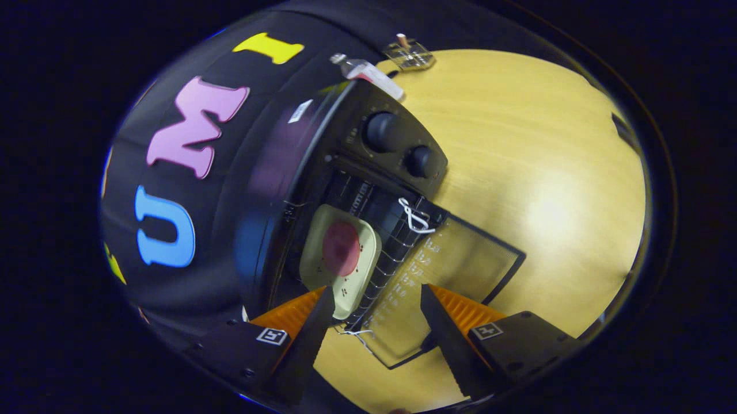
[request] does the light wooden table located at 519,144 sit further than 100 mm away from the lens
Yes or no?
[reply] yes
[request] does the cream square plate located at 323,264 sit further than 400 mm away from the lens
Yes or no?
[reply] no
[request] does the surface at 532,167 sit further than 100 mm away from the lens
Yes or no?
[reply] yes
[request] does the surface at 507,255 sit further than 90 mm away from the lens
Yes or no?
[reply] yes
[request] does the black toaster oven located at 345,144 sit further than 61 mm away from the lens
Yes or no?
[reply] yes
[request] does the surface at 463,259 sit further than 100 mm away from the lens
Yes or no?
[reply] yes
